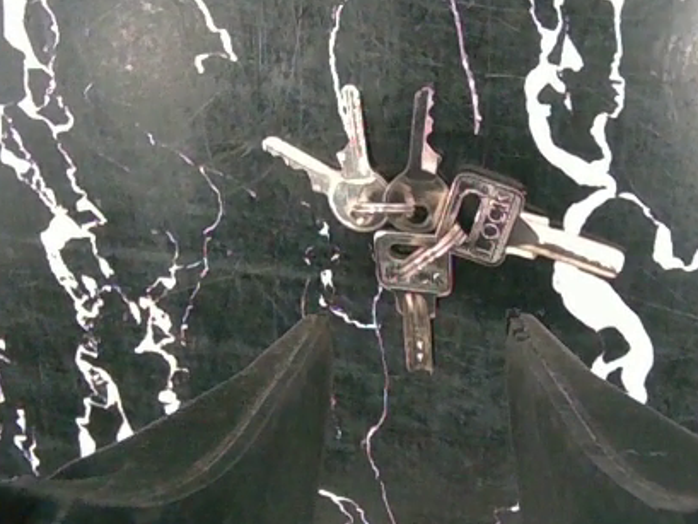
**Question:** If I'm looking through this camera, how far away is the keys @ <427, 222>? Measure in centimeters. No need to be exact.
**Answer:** 17

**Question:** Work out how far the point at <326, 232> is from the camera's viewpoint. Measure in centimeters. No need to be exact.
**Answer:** 18

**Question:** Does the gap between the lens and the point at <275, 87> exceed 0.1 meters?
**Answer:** yes

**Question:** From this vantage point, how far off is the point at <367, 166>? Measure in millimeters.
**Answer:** 164

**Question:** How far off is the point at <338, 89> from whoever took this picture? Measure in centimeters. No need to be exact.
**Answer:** 16

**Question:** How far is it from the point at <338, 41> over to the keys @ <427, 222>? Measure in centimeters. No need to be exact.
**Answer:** 4

